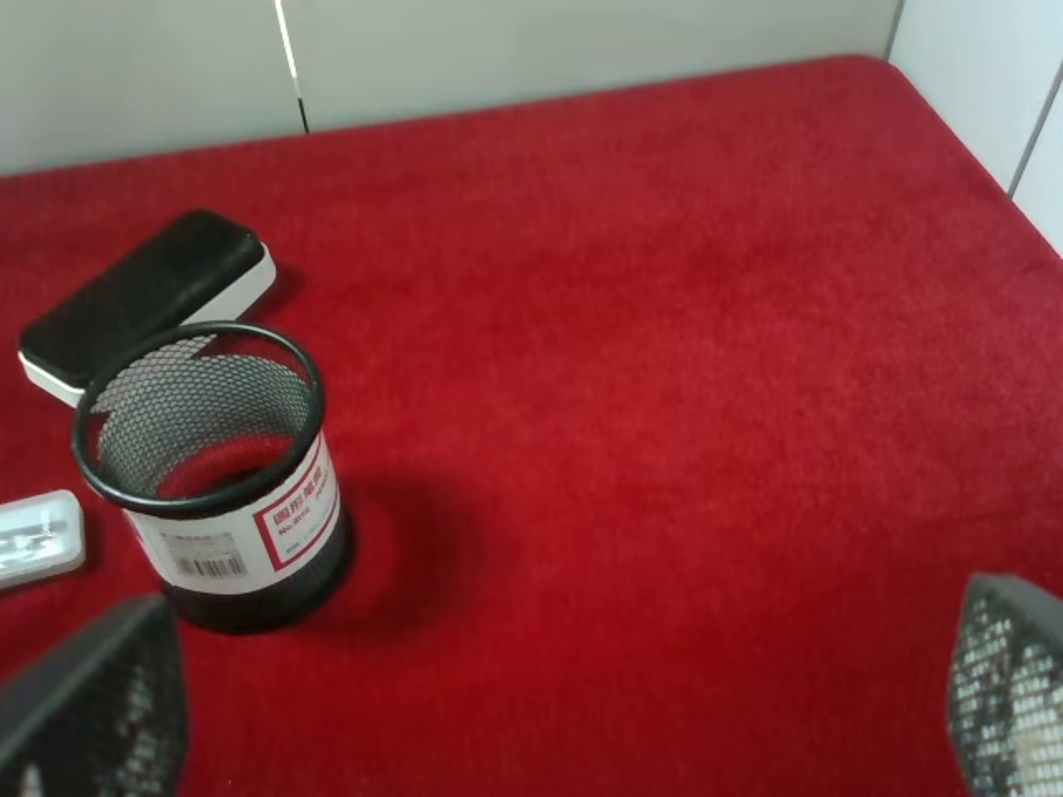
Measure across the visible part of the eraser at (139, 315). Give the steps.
Real size ~ 12.8 cm
Opposite edges: (41, 386), (253, 233)
Size in the image = sqrt((253 - 41)**2 + (386 - 233)**2) = 261 px
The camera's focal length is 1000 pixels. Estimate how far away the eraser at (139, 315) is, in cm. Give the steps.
Depth = focal length * real size / size in the image = 1000 * 12.8 / 261 = 49.0 cm
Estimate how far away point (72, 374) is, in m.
0.465
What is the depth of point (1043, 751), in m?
0.095
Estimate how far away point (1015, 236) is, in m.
0.555
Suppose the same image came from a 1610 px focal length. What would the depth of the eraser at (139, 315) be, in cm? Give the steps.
Depth = focal length * real size / size in the image = 1610 * 12.8 / 261 = 79.0 cm
